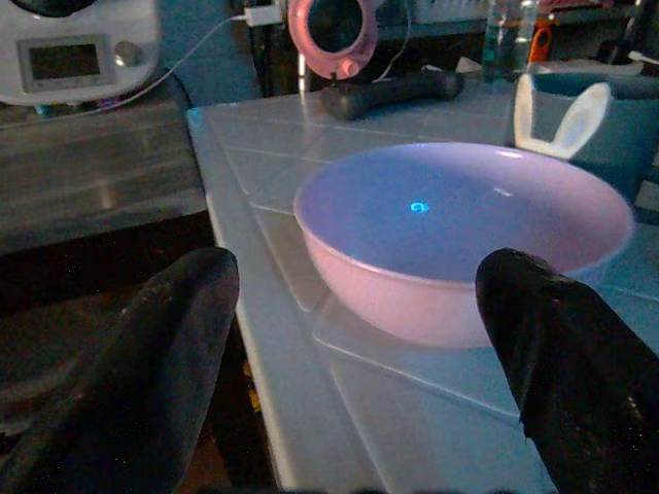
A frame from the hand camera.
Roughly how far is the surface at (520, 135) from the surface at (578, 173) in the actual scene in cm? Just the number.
4.7
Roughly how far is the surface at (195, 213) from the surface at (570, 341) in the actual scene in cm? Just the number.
35.4
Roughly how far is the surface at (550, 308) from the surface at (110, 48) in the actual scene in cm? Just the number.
70.2
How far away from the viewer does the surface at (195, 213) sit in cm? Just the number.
37.6
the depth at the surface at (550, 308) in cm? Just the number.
7.1
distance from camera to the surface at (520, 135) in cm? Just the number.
25.8
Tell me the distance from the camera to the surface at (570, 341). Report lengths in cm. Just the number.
6.6
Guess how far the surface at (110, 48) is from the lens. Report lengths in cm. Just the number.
59.8
